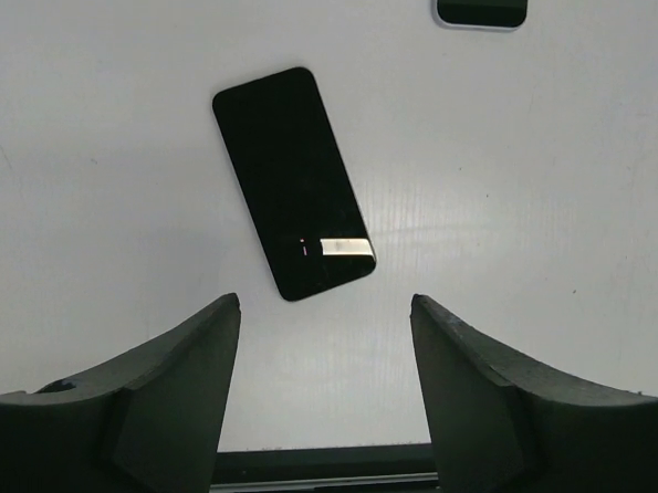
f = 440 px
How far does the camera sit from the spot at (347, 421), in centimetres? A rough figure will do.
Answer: 34 cm
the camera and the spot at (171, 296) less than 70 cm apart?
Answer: yes
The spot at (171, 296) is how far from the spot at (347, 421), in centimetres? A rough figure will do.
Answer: 17 cm
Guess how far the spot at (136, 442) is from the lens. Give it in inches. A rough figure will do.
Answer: 3 in
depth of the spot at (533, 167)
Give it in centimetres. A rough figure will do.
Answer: 33 cm
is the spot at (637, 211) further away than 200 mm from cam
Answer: yes
